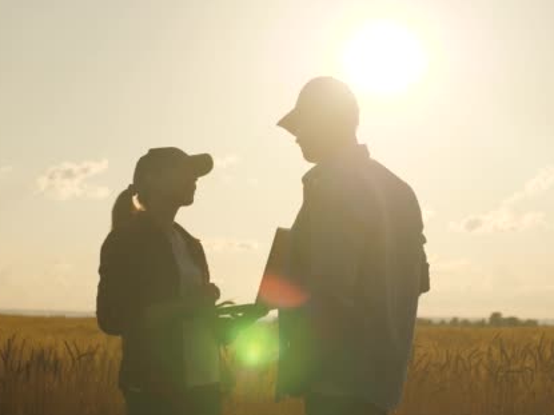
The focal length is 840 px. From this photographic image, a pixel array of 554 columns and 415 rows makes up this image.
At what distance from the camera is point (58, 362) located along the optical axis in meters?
7.44

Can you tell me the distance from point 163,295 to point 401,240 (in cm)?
114

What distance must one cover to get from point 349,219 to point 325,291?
0.29 meters

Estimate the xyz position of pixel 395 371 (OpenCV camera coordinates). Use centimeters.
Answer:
(48, 66, 339)

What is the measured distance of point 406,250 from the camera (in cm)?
350

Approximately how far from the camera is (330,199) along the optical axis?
10.8 feet

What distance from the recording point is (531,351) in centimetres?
804

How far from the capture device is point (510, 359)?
7.70 m

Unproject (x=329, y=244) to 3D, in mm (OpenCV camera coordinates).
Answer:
(199, 143, 3217)

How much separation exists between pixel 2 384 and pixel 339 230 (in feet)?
15.5

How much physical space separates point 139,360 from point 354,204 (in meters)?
1.32

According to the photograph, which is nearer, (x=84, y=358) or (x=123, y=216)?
(x=123, y=216)

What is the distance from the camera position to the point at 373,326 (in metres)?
3.31

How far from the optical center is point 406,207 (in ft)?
11.5

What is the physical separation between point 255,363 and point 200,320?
423 cm

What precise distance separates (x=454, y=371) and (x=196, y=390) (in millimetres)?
4264

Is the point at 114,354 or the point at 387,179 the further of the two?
the point at 114,354

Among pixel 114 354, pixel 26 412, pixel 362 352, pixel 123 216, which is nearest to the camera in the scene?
pixel 362 352

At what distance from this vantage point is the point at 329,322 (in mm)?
3232

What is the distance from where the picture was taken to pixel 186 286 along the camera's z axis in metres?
4.01

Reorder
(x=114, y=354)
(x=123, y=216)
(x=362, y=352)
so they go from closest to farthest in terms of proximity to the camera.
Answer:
(x=362, y=352)
(x=123, y=216)
(x=114, y=354)

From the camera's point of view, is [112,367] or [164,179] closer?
[164,179]

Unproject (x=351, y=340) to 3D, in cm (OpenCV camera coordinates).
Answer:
(29, 52, 327)
